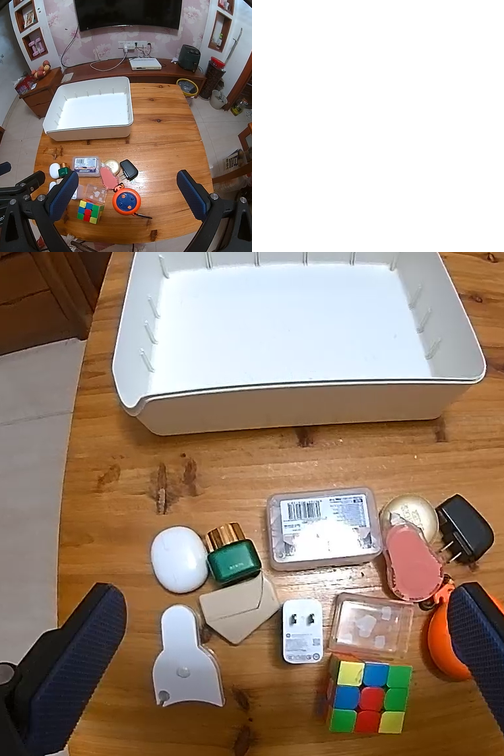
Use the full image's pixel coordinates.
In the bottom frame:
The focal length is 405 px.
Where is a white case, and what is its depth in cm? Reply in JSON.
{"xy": [178, 559], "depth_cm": 29.5}
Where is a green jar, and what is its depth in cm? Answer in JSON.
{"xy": [231, 555], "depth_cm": 28.2}
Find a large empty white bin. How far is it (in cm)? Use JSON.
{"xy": [302, 327], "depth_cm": 39.8}
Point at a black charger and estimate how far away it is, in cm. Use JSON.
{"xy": [465, 529], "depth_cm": 31.1}
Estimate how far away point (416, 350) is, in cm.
39.4
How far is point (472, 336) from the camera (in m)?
0.301
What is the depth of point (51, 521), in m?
0.955
